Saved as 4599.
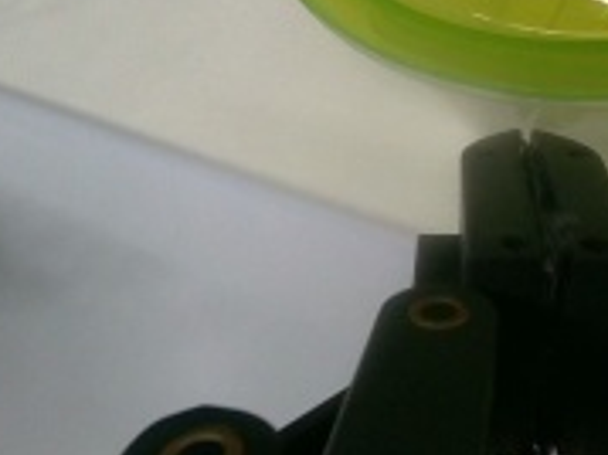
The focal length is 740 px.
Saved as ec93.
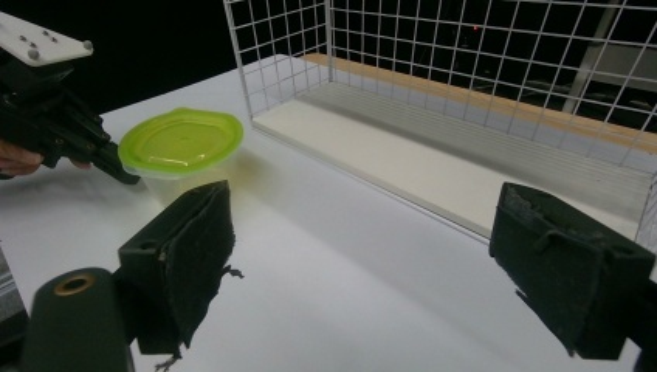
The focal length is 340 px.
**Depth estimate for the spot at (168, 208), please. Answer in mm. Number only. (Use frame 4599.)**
194

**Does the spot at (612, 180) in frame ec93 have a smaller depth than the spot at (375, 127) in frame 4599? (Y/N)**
N.

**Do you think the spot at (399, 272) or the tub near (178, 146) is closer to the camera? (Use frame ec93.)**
spot at (399, 272)

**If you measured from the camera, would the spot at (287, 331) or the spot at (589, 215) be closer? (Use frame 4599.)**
spot at (589, 215)

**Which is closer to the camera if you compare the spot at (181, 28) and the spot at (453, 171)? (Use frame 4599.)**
spot at (453, 171)

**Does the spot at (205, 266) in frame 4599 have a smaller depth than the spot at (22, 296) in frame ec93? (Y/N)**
Y.

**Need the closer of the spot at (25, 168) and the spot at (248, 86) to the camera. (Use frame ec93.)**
spot at (25, 168)

